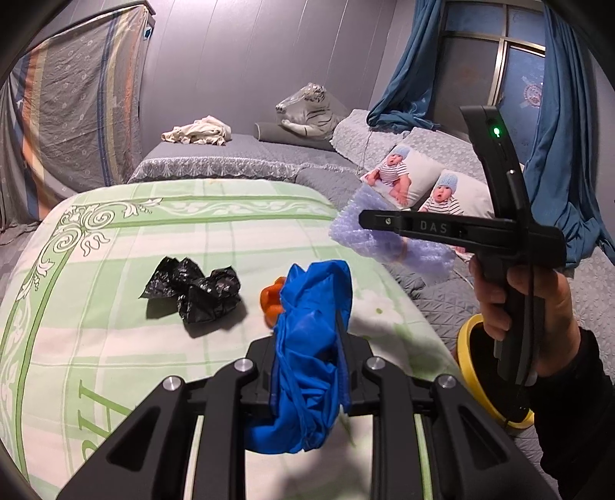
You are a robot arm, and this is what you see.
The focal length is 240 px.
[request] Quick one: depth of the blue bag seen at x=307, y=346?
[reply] About 9.3 centimetres.
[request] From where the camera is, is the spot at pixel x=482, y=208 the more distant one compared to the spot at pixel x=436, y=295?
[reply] yes
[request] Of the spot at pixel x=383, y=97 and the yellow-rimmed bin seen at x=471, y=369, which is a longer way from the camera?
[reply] It would be the spot at pixel x=383, y=97.
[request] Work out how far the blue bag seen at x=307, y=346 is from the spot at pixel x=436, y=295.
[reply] Just about 63.7 centimetres.
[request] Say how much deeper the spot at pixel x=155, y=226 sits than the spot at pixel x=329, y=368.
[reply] Roughly 26.0 centimetres.
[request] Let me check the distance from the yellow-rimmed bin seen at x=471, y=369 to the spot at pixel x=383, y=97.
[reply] Estimated: 185.2 centimetres.
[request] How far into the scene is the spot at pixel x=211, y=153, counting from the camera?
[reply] Maybe 119.3 centimetres.
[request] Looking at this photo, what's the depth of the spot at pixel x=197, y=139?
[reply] About 137.4 centimetres from the camera.
